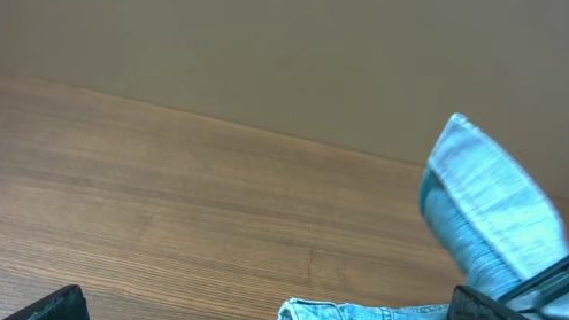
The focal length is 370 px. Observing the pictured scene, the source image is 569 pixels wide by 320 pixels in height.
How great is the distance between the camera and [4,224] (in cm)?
30.8

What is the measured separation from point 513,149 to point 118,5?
0.647 metres

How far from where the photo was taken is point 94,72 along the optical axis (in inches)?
22.40

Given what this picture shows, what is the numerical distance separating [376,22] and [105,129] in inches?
15.59

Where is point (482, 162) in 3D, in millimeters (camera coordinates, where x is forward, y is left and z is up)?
(188, -98, -1)

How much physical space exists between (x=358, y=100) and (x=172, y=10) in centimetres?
30.0

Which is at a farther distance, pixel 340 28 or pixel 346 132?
pixel 346 132

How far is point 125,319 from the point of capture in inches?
10.35

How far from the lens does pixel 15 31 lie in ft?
1.766

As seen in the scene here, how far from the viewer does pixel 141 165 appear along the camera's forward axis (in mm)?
439

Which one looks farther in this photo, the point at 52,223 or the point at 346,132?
the point at 346,132

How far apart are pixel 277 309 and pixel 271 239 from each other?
88 mm

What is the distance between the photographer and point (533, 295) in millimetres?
148

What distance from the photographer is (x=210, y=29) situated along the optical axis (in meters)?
0.533

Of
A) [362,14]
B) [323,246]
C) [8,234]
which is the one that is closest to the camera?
[8,234]

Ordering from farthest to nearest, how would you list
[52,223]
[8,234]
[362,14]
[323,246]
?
[362,14] → [323,246] → [52,223] → [8,234]

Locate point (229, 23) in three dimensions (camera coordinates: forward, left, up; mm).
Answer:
(529, 78, 192)

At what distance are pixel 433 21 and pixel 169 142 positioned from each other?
0.396 m

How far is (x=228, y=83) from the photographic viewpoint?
574 millimetres

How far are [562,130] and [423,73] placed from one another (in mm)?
252

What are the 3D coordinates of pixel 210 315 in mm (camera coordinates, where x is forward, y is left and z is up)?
(286, 58, -122)

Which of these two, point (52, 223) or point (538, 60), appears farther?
point (538, 60)

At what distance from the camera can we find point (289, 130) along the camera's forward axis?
2.010 ft
